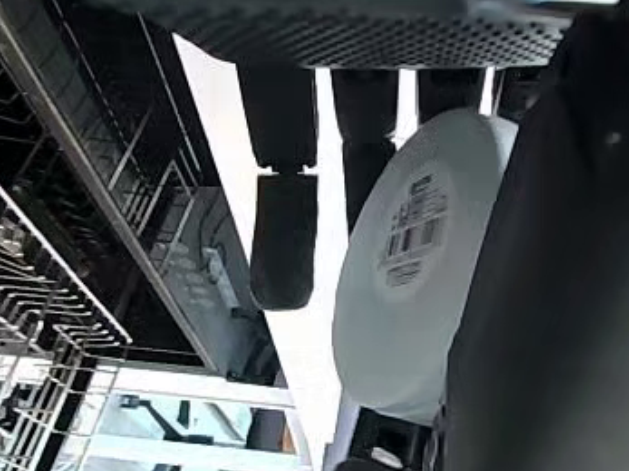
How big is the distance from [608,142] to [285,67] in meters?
0.092

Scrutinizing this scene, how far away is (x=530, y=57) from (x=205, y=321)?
59.9 centimetres

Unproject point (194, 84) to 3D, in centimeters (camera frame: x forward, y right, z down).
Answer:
(26.4, -5.4, -7.1)

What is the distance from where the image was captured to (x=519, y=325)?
0.053 meters

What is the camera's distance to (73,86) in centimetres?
36.8

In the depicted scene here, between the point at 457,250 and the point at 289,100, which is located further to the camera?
the point at 289,100

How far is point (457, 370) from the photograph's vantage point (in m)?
0.067

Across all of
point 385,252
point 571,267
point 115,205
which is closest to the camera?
point 571,267

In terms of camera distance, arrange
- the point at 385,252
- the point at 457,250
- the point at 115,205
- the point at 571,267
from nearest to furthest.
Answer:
the point at 571,267
the point at 457,250
the point at 385,252
the point at 115,205

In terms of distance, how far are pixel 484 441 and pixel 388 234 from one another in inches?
2.58

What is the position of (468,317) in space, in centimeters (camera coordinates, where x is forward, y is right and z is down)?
(6.4, 1.9, 1.0)

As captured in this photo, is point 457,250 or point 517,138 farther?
point 457,250

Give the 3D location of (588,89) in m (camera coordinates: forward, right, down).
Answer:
(0.044, 0.024, -0.013)

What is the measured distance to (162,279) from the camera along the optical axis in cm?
56.1

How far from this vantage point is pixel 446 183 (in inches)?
4.15

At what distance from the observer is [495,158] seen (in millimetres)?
96

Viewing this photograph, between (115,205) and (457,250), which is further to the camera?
(115,205)

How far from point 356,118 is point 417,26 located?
0.068m

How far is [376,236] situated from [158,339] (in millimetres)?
643

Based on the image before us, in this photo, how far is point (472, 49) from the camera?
87 mm

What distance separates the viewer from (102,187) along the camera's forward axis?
433mm

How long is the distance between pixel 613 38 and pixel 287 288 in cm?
10.6

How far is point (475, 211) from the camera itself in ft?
0.314
